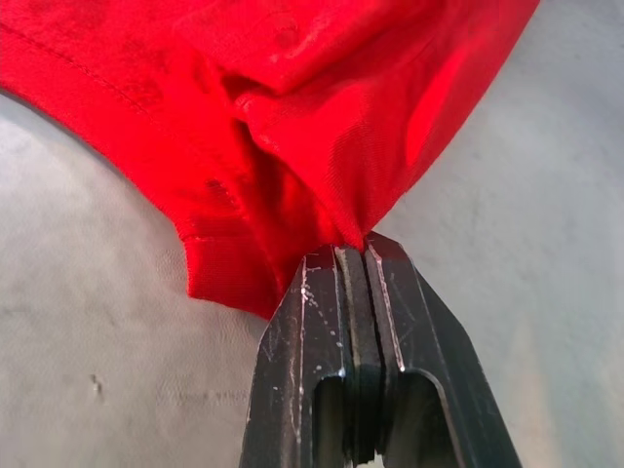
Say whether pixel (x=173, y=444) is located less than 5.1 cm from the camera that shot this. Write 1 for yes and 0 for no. 0
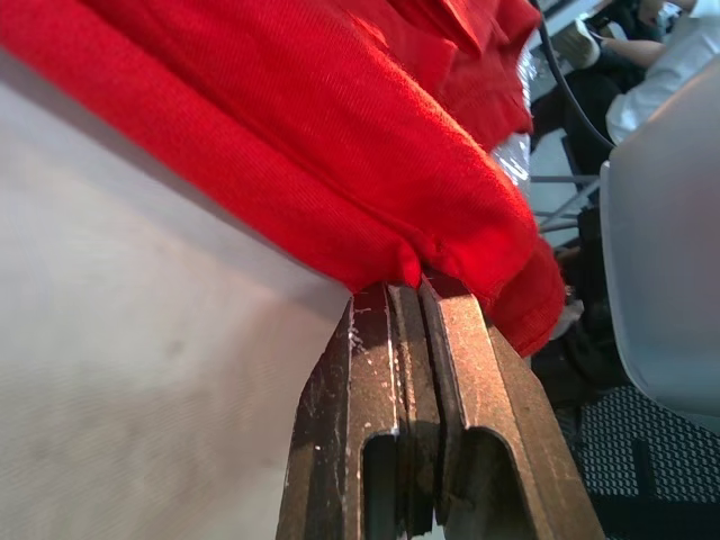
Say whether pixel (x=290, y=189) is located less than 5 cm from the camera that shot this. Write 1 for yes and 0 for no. 0
